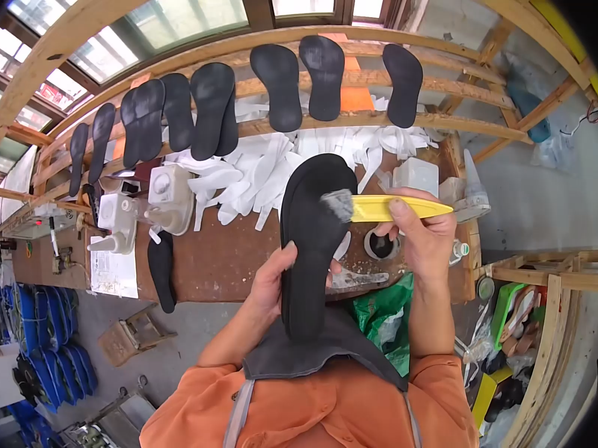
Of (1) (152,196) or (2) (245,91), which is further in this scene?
(1) (152,196)

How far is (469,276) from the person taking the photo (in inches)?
24.30

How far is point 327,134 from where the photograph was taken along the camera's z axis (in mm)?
622

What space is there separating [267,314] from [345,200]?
0.20 m

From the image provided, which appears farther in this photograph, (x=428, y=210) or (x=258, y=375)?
(x=258, y=375)

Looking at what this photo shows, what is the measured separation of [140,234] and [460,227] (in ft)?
3.59

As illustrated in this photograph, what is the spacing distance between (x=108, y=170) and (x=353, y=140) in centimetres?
64.0

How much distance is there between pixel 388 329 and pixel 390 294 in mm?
221

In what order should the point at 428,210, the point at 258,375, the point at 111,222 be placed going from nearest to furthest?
the point at 428,210 < the point at 258,375 < the point at 111,222

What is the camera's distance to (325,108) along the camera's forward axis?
1.086 feet

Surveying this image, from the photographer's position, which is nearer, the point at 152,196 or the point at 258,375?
the point at 258,375

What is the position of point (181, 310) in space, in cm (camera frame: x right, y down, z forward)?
(-78.6, 58.7, 133.4)

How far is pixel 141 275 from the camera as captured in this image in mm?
656

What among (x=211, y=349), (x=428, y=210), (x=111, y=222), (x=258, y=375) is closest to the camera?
(x=428, y=210)

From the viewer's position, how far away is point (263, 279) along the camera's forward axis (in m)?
0.28

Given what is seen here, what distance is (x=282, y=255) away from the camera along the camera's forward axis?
268 mm

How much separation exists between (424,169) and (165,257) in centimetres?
80.4

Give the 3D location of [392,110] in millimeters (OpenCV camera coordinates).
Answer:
(159, -189, 330)

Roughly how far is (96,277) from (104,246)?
0.962 feet

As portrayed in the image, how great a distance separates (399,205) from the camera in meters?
0.21

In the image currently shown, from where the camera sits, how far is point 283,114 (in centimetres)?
33.3

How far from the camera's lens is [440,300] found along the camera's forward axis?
0.820ft

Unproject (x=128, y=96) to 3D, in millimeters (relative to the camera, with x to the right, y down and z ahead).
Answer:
(-386, -303, 364)
